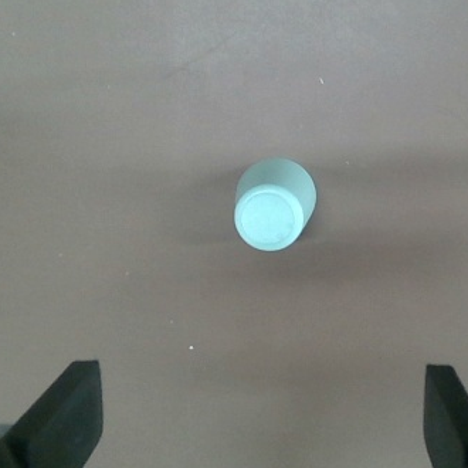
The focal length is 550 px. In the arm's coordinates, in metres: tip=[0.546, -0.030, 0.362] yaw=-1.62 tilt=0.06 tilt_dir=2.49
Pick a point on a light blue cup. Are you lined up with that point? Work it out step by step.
Light blue cup: pixel (275, 190)
Going straight down, the gripper lands at: (300, 189)
Error right in the image: about -0.020 m
Error up in the image: about 0.004 m
Image right, in the arm's axes = (cos(yaw), sin(yaw)) = (cos(-1.62), sin(-1.62)) = (-0.049, -0.999)
Image up, in the arm's axes = (-sin(yaw), cos(yaw)) = (0.999, -0.049)
Move = error right * image right + error up * image up = -0.020 * (-0.049, -0.999) + 0.004 * (0.999, -0.049) = (0.005, 0.020) m
Goal = tip + move = (0.546, -0.030) + (0.005, 0.020) = (0.551, -0.010) m
Distance to move = sqrt(0.005^2 + 0.020^2) = 0.021 m
Lined up (within 0.02 m)? 0.021 >= 0.02, so no
